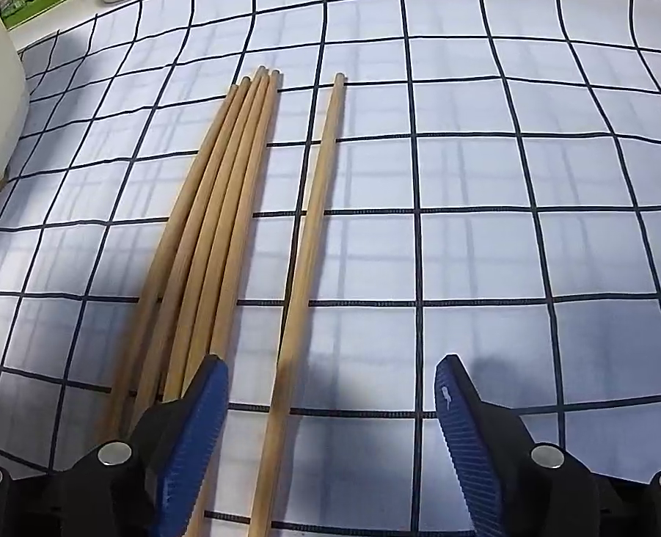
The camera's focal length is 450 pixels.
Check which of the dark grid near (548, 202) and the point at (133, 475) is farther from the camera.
the dark grid near (548, 202)

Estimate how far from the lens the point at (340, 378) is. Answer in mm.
146 mm

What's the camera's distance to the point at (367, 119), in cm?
19.8 cm

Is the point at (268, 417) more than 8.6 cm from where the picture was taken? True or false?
true

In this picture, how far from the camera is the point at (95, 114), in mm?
241 mm

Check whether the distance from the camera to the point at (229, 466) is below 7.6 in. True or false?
true

